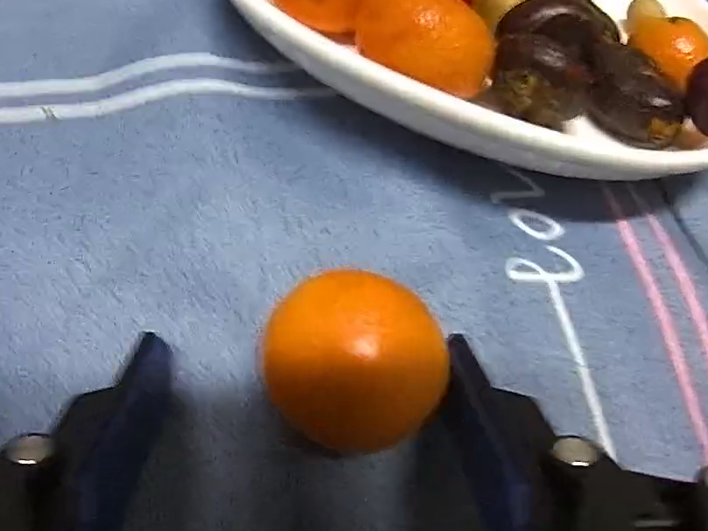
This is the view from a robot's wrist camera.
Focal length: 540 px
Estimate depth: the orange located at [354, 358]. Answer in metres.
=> 0.094m.
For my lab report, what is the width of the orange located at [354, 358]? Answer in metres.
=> 0.037m.
